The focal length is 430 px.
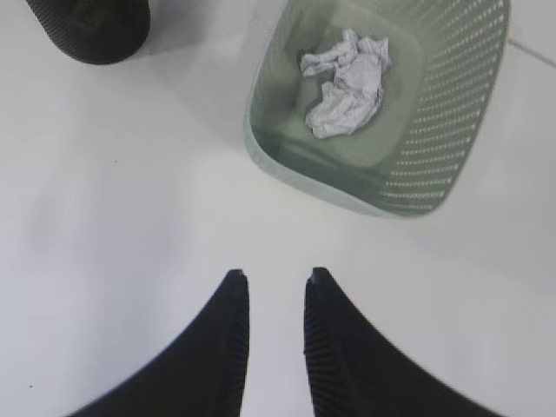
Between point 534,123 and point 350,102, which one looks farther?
point 534,123

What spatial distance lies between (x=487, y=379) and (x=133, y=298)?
0.300 meters

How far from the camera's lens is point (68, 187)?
318 millimetres

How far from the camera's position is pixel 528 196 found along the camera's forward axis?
1.302ft

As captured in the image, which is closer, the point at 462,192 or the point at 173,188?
the point at 173,188

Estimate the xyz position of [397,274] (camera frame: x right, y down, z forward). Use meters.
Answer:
(0.100, 0.070, 0.362)

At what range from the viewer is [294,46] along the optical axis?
1.195ft

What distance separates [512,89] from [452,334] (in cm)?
23.5

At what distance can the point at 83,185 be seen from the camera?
32.0 centimetres

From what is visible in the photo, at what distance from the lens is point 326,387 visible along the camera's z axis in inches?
3.45

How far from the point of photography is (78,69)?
330mm

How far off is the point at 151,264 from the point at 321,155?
0.161 metres

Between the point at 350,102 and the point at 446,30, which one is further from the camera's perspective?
the point at 446,30

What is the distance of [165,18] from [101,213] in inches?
6.48

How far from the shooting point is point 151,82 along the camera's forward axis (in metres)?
0.340

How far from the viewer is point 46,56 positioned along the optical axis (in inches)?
12.82

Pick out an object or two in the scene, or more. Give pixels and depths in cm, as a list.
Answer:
- basket (451, 148): 30.8 cm

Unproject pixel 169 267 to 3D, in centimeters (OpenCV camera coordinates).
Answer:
(-8.4, 5.7, 32.6)
